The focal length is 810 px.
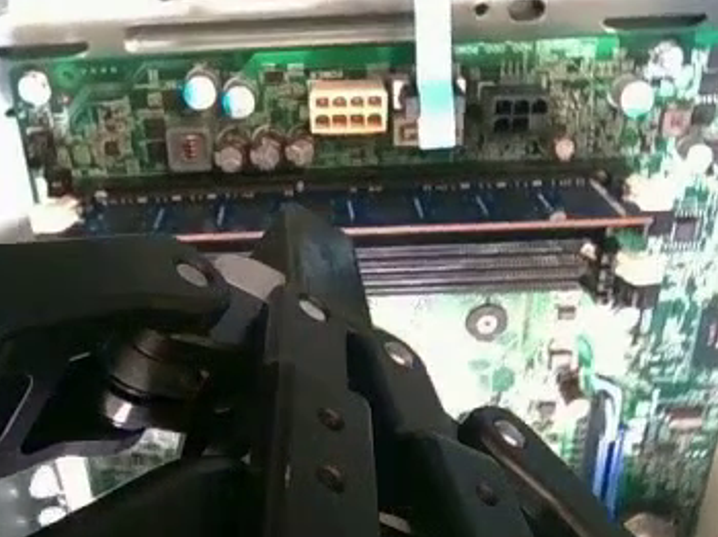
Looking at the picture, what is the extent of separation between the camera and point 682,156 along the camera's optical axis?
21.5 centimetres

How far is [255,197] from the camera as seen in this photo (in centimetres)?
20.1

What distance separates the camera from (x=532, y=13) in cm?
21.1

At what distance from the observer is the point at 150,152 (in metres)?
0.21

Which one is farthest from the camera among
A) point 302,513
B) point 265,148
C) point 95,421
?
point 265,148

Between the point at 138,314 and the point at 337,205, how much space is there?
0.335 feet

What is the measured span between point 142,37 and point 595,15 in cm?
11.5

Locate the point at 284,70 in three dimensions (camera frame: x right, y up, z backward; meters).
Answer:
(-0.019, 0.049, -0.201)

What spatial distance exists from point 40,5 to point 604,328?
0.18 metres

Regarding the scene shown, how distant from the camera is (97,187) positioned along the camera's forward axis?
0.21m

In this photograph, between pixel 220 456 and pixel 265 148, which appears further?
pixel 265 148

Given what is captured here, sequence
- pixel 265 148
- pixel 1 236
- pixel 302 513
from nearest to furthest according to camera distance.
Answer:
pixel 302 513
pixel 265 148
pixel 1 236

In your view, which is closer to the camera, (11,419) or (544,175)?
(11,419)

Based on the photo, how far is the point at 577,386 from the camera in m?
0.25

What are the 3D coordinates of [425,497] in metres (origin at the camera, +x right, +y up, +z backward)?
(0.007, -0.026, -0.092)

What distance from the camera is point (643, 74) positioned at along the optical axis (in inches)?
8.21

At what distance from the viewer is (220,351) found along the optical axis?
10.9 centimetres

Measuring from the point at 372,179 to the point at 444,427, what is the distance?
108 mm

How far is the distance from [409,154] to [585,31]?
53 mm

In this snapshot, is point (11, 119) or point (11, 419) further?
point (11, 119)

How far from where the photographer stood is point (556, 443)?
0.26 meters

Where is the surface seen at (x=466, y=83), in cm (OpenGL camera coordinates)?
(2.6, 4.6, -20.6)

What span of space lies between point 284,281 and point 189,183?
3.25 inches
